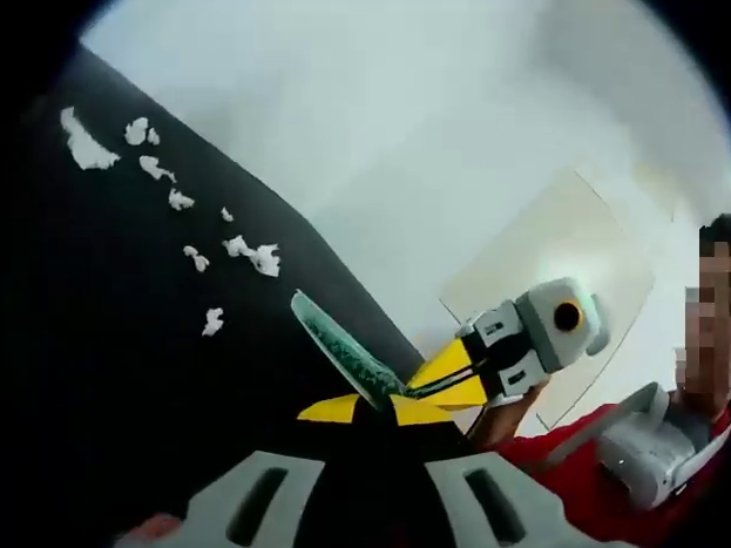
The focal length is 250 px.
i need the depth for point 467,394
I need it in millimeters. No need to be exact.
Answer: 132
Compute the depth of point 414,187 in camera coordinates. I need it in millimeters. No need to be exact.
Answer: 805
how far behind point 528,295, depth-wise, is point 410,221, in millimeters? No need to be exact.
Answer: 603
